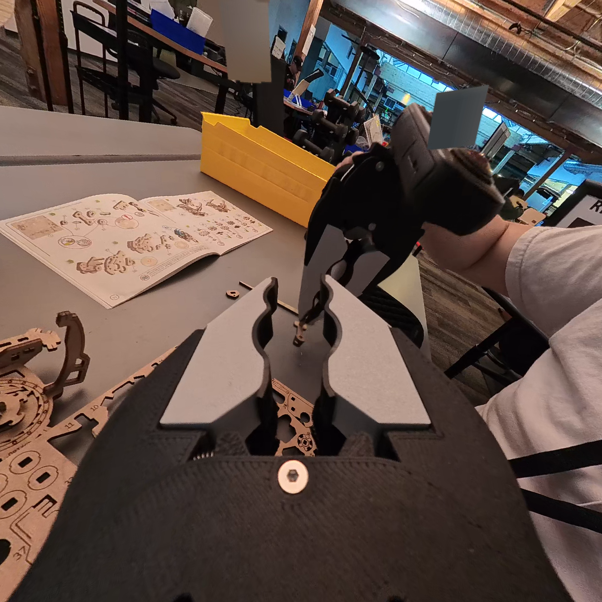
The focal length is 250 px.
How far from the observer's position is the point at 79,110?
2.22 m

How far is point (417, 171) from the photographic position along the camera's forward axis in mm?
122

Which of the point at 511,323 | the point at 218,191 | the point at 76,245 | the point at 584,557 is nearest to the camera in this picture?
the point at 584,557

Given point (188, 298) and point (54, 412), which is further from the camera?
point (188, 298)

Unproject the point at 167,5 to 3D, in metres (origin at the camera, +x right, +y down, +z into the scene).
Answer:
(-0.871, -1.934, 1.653)

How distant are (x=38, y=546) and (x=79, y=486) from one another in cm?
10.6

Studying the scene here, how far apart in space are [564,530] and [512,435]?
0.249ft

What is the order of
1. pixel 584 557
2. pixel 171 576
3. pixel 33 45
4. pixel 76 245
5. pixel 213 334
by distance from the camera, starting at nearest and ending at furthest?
pixel 171 576 < pixel 213 334 < pixel 584 557 < pixel 76 245 < pixel 33 45

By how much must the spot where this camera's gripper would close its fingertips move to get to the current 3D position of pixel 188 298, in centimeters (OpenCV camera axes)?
(-11.6, 1.2, 11.0)

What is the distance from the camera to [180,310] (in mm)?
247

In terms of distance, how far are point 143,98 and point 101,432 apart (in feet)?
8.71

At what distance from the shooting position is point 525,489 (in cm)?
22.7

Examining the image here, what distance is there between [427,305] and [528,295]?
2120mm

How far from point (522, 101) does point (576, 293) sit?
654.4 cm

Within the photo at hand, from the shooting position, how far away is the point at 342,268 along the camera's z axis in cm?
25.2

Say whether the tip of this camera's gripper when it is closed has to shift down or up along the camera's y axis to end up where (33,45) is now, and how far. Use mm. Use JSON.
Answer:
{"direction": "up", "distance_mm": 1879}

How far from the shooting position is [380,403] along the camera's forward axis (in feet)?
0.22

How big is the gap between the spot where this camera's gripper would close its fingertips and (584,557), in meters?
0.29

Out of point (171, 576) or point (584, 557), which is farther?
point (584, 557)

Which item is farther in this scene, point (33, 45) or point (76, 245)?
point (33, 45)

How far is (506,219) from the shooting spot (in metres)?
3.50

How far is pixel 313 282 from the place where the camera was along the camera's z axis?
0.751 ft

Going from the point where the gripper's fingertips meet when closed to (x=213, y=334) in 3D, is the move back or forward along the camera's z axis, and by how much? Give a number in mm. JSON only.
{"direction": "back", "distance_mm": 61}

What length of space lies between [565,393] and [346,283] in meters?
0.24

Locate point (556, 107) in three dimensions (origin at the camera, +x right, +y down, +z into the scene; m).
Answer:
(4.368, -3.306, 4.320)

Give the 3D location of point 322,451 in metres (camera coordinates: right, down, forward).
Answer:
(0.017, 0.117, 0.197)

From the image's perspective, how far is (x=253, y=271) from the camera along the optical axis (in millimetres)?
345
